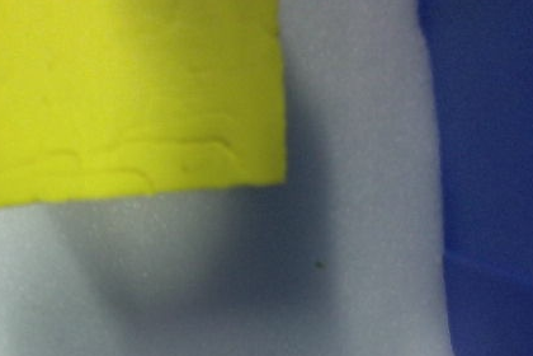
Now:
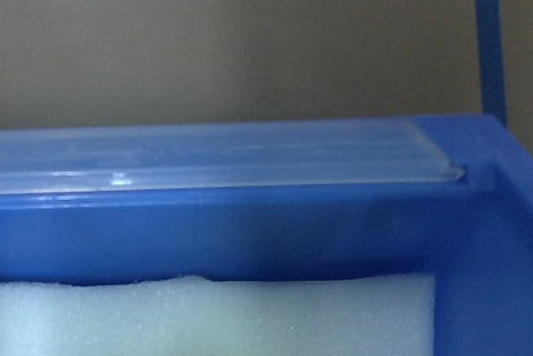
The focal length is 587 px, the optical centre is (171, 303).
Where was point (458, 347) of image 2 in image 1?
out of view
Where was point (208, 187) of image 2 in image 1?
out of view
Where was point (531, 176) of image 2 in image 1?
out of view
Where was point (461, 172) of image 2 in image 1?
out of view
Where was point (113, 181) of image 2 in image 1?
out of view
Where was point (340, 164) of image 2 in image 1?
out of view
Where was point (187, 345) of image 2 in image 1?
out of view
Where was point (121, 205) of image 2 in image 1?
out of view
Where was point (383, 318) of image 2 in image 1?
out of view
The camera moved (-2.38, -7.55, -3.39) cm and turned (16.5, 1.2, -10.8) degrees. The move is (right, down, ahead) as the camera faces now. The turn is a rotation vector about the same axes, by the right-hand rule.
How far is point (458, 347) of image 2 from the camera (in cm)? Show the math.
Match in image 1: out of view, so can't triangulate
Depth by eye ≈ 19.4 cm
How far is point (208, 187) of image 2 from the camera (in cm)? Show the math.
Match in image 1: out of view, so can't triangulate
Depth by eye ≈ 17.2 cm
